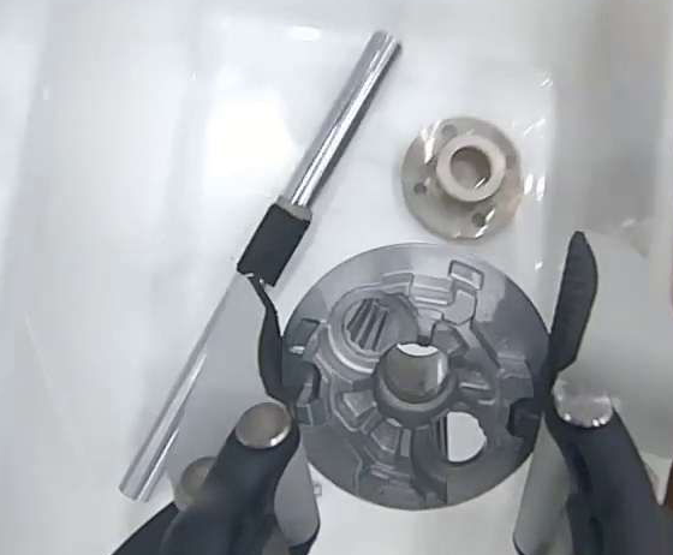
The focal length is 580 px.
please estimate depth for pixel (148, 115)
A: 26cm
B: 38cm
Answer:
A
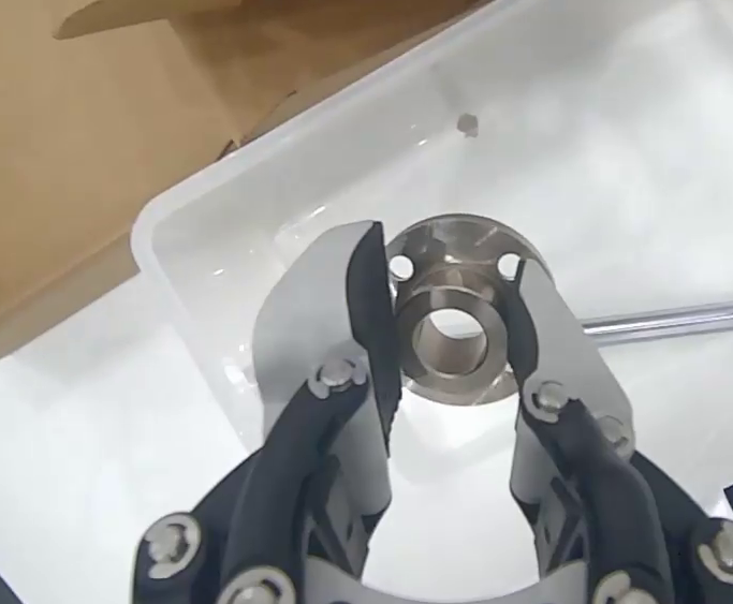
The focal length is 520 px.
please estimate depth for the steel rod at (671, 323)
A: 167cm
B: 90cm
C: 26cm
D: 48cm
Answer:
C
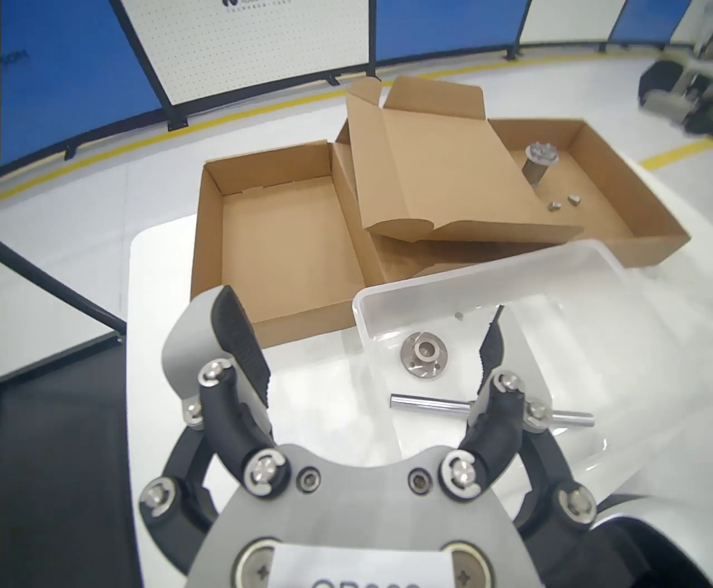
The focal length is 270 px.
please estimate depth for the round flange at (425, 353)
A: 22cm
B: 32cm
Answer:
B
